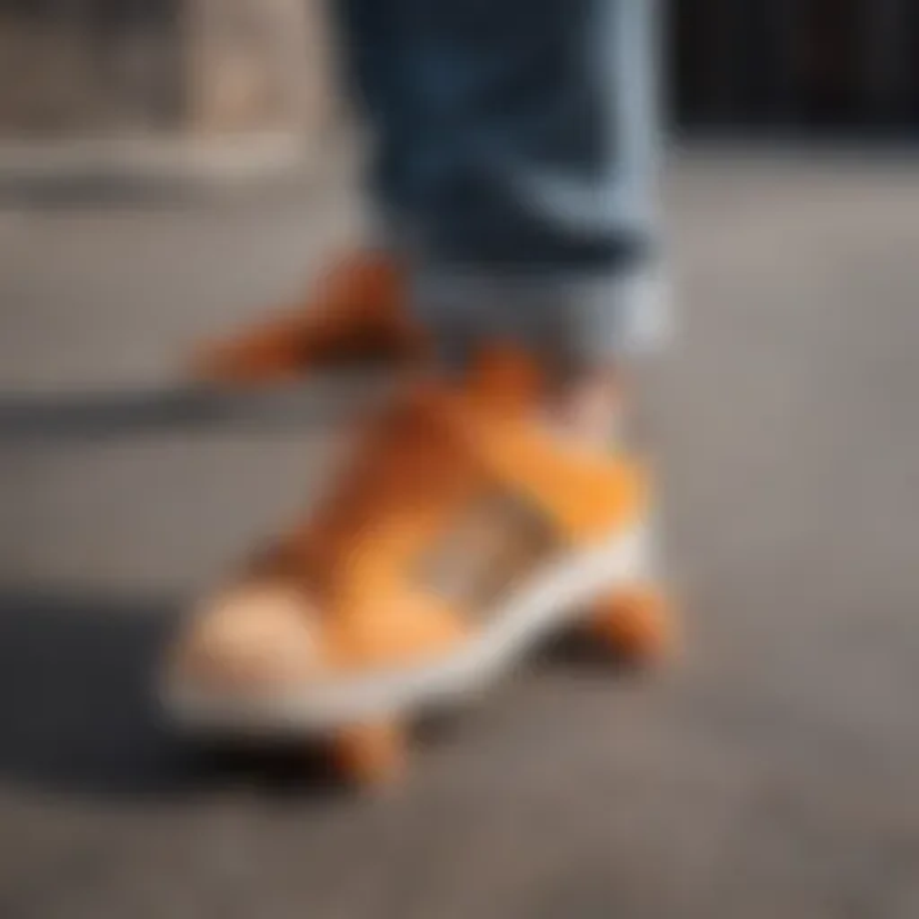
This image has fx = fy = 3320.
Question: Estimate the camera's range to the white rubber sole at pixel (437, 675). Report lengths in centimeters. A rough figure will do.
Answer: 162 centimeters

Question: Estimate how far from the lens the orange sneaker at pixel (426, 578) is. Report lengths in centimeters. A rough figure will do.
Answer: 166 centimeters

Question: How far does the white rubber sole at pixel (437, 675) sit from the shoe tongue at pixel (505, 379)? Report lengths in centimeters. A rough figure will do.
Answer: 18 centimeters

